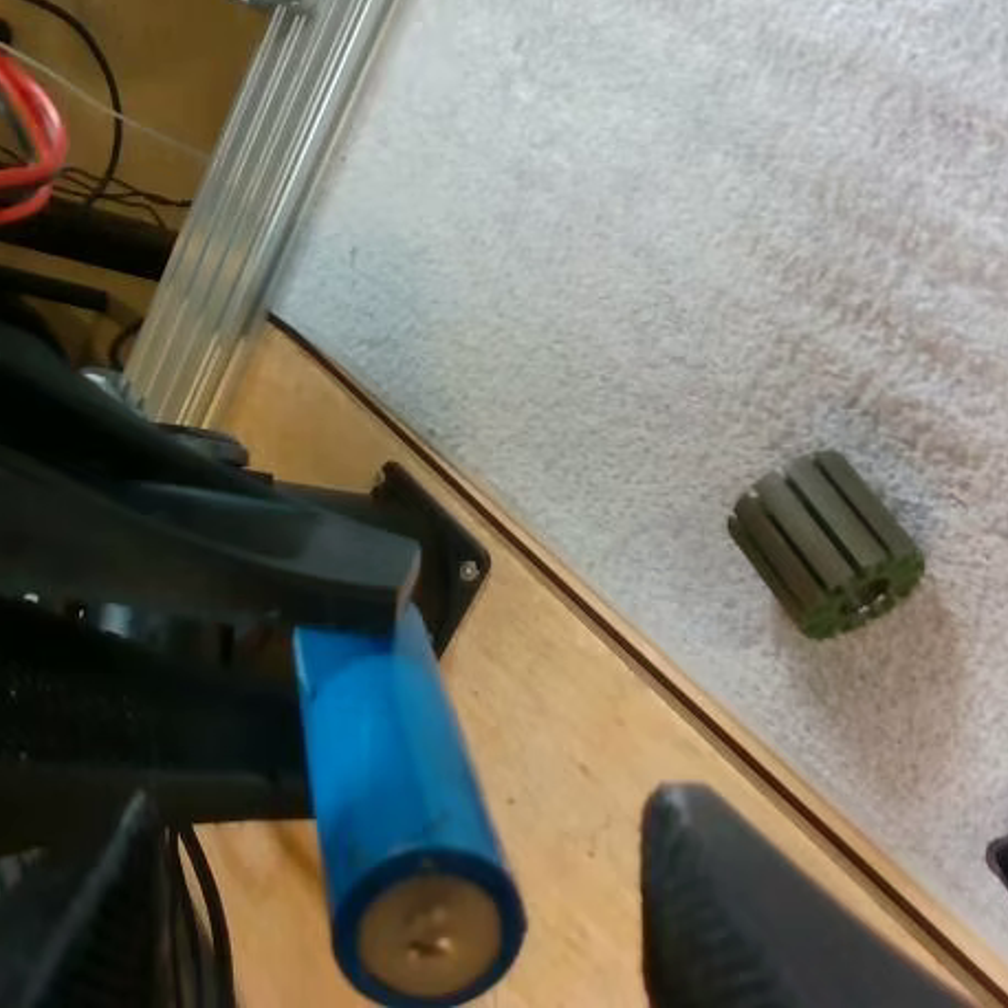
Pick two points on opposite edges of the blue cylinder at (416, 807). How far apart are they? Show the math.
Actual size ≈ 1.7 cm
Edge pixels: (318, 827), (480, 795)
Size in pixels = √((480 − 318)² + (827 − 795)²) = 165 px
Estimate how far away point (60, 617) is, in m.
0.20
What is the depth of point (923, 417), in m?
0.40
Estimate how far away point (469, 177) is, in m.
0.57
